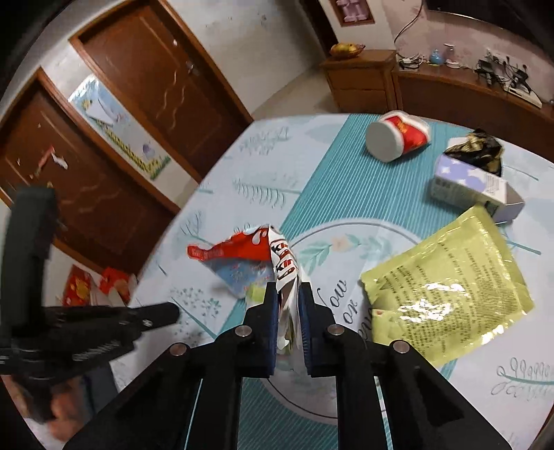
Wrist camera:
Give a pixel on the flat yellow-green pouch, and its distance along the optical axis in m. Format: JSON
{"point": [446, 290], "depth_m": 0.13}
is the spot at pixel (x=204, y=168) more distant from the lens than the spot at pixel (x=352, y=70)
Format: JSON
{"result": true}
